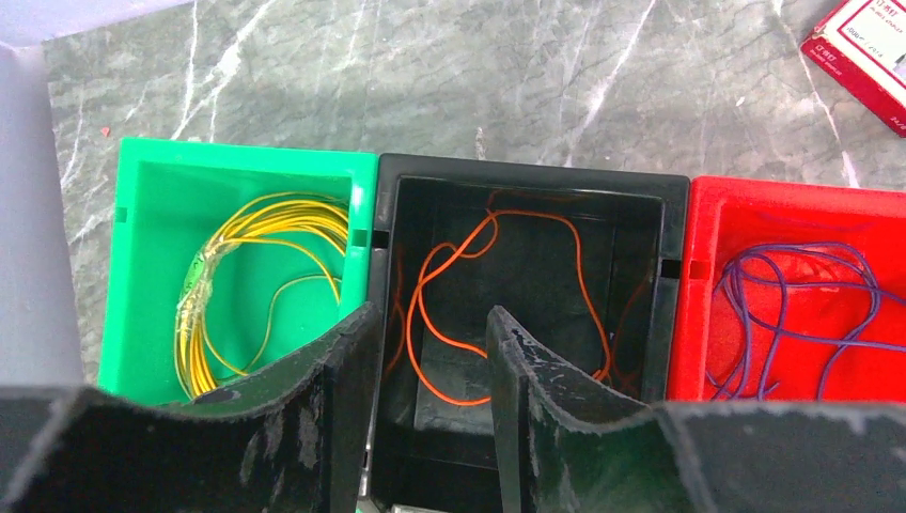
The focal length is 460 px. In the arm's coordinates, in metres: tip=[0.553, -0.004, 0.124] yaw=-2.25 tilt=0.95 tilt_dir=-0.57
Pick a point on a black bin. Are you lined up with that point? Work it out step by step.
Black bin: pixel (535, 182)
Where the gripper would land if lowered vertically: (472, 301)
Error right in the picture ≈ 0.034 m
Error up in the picture ≈ 0.049 m
Picture right, in the arm's axes = (cos(yaw), sin(yaw)) = (cos(-2.25), sin(-2.25)) = (-0.628, -0.778)
Picture up, in the arm's axes = (-sin(yaw), cos(yaw)) = (0.778, -0.628)
Move = error right * picture right + error up * picture up = 0.034 * (-0.628, -0.778) + 0.049 * (0.778, -0.628) = (0.017, -0.057) m
Goal = tip + move = (0.553, -0.004) + (0.017, -0.057) = (0.570, -0.061) m
Distance to move = sqrt(0.017^2 + (-0.057)^2) = 0.059 m
Lined up (within 0.02 m)? 0.059 >= 0.02, so no
